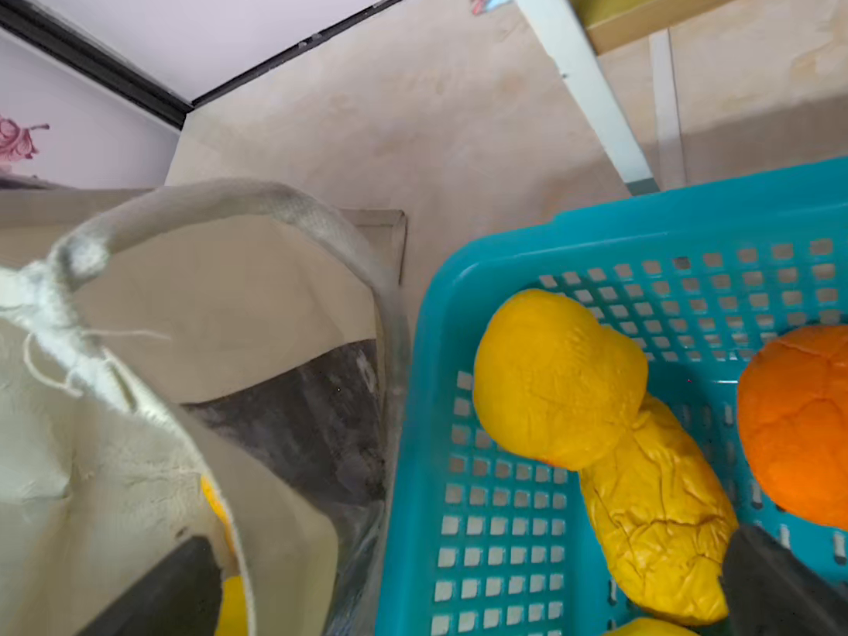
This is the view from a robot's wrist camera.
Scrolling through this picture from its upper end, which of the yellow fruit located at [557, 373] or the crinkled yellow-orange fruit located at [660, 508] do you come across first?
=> the yellow fruit
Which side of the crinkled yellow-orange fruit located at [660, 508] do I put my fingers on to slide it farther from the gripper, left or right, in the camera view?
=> left
